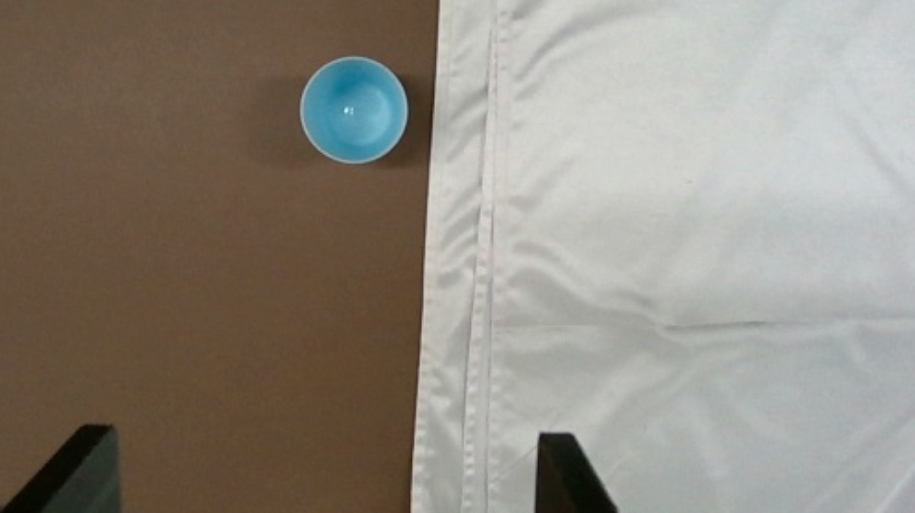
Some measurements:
If the jaws kept going straight ahead, would they pass within 0.05 metres of the blue cup near <354, 109>? Format: JSON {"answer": false}
Estimate the camera's range to the blue cup near <354, 109>. Measure in meters. Format: JSON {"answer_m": 0.591}
